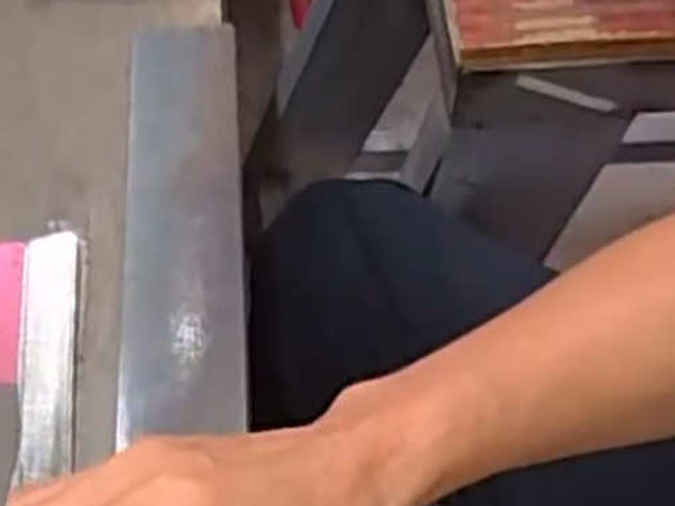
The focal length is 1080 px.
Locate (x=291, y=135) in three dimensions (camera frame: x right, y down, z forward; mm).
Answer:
(-48, -119, 1093)

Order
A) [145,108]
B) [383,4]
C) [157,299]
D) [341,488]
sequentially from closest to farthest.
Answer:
[341,488] < [157,299] < [145,108] < [383,4]

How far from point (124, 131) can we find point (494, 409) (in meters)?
0.21

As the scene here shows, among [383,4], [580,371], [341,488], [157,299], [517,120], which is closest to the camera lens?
[341,488]

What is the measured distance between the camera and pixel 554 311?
39.4 cm

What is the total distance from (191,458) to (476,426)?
96mm

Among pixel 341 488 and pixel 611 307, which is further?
pixel 611 307

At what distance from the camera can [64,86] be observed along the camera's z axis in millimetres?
500

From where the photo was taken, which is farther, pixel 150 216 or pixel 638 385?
pixel 150 216

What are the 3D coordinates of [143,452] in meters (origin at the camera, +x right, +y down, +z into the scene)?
(-0.059, 0.061, 0.327)

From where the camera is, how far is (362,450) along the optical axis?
1.118 ft

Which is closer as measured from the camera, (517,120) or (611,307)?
(611,307)

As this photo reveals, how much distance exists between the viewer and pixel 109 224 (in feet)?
1.47

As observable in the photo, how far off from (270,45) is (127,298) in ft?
3.47

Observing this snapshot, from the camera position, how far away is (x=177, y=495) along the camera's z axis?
305 mm

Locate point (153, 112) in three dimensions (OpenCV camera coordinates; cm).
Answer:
(-8.3, -6.3, 47.6)

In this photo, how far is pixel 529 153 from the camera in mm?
635

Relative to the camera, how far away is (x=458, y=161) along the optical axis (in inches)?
25.07

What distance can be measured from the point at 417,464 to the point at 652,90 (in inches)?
12.81

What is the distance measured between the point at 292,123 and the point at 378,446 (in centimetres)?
75.2

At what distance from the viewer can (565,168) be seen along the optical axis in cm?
65.0

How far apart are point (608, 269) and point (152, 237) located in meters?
0.18

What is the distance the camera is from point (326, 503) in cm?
32.4
